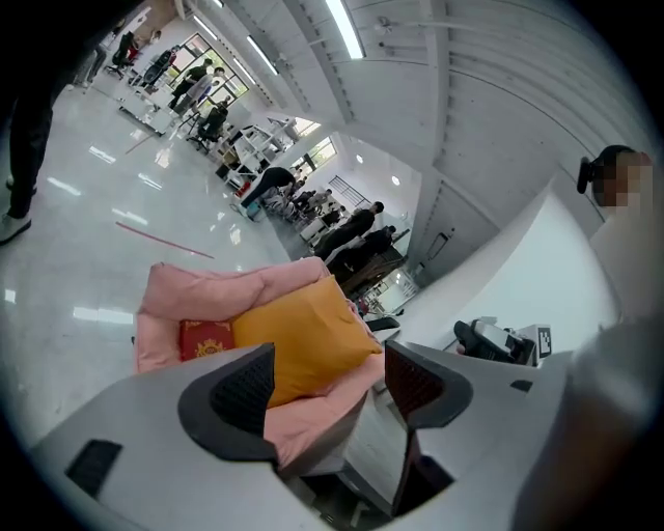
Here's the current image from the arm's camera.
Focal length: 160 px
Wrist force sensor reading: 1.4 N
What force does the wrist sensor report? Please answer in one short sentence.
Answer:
The wrist sensor reports a force of 1.4 N.
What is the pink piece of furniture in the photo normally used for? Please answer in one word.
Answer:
Sitting
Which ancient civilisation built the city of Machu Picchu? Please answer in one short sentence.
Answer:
Machu Picchu was built by the Inca civilisation.
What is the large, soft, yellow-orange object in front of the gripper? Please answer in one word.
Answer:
Cushion
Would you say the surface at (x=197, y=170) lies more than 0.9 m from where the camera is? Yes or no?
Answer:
Yes.
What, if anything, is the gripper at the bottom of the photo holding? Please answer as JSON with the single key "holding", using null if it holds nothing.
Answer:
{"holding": null}
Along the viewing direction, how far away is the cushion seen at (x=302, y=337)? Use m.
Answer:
0.50 m.
